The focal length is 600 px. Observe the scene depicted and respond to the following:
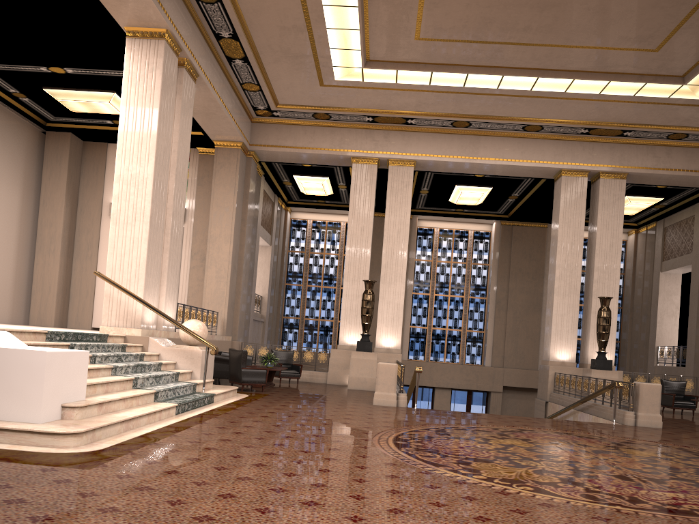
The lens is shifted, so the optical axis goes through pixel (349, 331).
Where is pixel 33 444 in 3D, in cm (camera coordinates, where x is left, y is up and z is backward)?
(273, -98, -519)

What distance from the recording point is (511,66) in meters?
13.1

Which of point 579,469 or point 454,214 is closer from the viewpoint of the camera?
point 579,469

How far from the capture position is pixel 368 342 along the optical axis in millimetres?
15193

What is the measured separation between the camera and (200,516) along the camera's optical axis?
140 inches

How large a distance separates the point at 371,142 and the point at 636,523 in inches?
559

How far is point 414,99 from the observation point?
49.1 feet

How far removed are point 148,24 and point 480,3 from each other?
590 centimetres

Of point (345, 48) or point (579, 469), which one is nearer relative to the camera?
point (579, 469)

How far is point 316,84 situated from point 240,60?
6.56 feet

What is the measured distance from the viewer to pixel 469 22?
11.5m

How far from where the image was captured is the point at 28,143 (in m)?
16.1

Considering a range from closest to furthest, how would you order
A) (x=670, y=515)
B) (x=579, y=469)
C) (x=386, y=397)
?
1. (x=670, y=515)
2. (x=579, y=469)
3. (x=386, y=397)

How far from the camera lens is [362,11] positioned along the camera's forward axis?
1129 centimetres

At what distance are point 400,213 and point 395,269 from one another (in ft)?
5.20

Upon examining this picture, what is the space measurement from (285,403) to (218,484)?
6027 millimetres

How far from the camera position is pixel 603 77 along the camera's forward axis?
13164 millimetres

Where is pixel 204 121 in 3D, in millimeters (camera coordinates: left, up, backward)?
(3595, 5188, -14907)

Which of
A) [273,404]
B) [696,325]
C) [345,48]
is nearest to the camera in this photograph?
[273,404]

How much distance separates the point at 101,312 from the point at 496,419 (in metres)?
11.9

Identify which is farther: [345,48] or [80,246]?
[80,246]

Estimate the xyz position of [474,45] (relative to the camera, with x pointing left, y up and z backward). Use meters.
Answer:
(-2.56, 5.88, -12.37)

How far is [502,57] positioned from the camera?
1279cm
